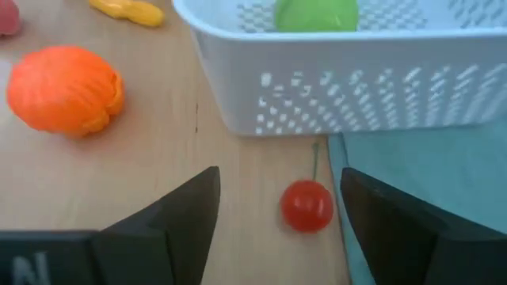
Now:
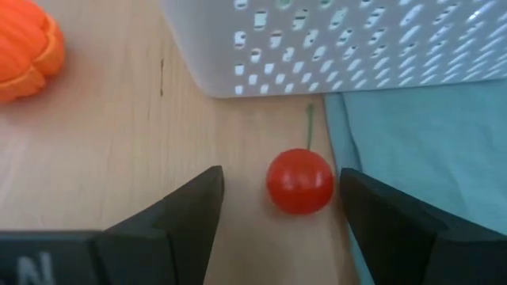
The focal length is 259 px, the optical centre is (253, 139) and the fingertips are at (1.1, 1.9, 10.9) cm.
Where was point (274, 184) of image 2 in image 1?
[286, 207]
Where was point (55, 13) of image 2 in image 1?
[118, 69]
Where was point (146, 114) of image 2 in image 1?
[184, 147]
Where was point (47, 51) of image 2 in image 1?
[115, 99]
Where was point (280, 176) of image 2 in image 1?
[292, 201]
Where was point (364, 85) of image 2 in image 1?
[359, 129]
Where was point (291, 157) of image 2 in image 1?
[300, 186]
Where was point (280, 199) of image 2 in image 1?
[290, 219]
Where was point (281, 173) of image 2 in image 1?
[292, 199]
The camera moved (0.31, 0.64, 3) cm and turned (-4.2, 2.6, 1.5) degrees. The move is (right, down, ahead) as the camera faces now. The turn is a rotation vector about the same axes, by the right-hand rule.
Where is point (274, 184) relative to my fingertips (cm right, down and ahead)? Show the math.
Same point in image 1: (286, 207)
Lens distortion: small
Without the rotation = (286, 207) rotated by (4.2, -2.6, -1.5) degrees = (275, 186)
Shift in y = 186 - 184 = 2 px, too small to triangulate
Depth by eye: about 9.9 cm
Right of the camera = (x - centre x) * depth / focal length = (274 - 253) * 9.9 / 259 = 0.8 cm
Down from the camera = (y - centre y) * depth / focal length = (184 - 139) * 9.9 / 259 = 1.7 cm
Offset = (right, down, depth) - fingertips = (0.8, 1.7, 9.9) - (1.1, 1.9, 10.9) = (-0.3, -0.2, -1.0) cm
Between the fingers? yes
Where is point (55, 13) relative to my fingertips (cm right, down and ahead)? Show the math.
Same point in image 1: (118, 69)
Lens distortion: small
Without the rotation = (118, 69) rotated by (4.2, -2.6, -1.5) degrees = (97, 50)
Shift in x = 97 - 55 = 42 px
Pixels from centre = 97 - 253 = -156 px
Depth = (focal length * move right - pixels from centre * move ahead) / shift = (259 * 0.31 - (-156) * 3) / 42 = (80.29 - (-468)) / 42 = 548.29 / 42 = 13.1 cm
Right of the camera = (x - centre x) * depth / focal length = (55 - 253) * 13.1 / 259 = -10.0 cm
Down from the camera = (y - centre y) * depth / focal length = (13 - 139) * 13.1 / 259 = -6.4 cm
Offset = (right, down, depth) - fingertips = (-10.0, -6.4, 13.1) - (1.1, 1.9, 10.9) = (-11.1, -8.3, 2.2) cm
Between the fingers? no
